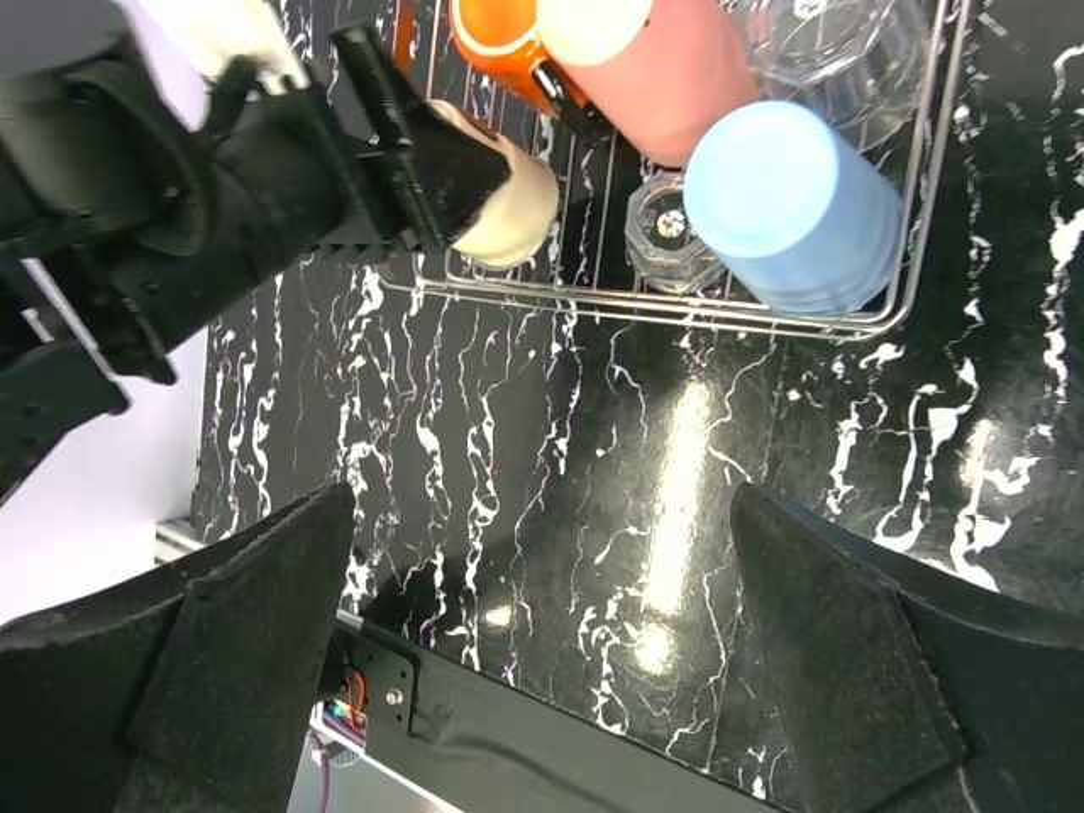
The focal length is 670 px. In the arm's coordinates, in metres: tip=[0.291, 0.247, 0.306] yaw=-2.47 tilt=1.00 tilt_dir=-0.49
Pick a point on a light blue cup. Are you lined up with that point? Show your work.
Light blue cup: pixel (788, 195)
Where the gripper would land, going straight down: (806, 447)
Gap right in the picture ~ 0.026 m (measured parallel to the ground, though from here the point appears left of the landing spot)
Gap up in the picture ~ 0.102 m
Picture right, in the arm's axes = (cos(yaw), sin(yaw)) = (cos(-2.47), sin(-2.47)) = (-0.783, -0.622)
Picture up, in the arm's axes = (-sin(yaw), cos(yaw)) = (0.622, -0.783)
Move = gap right * picture right + gap up * picture up = 0.026 * (-0.783, -0.622) + 0.102 * (0.622, -0.783) = (0.043, -0.096) m
Target = tip + move = (0.291, 0.247) + (0.043, -0.096) = (0.334, 0.151) m
Length of the move = sqrt(0.043**2 + (-0.096)**2) = 0.105 m
Lined up (within 0.02 m)? 0.105 >= 0.02, so no
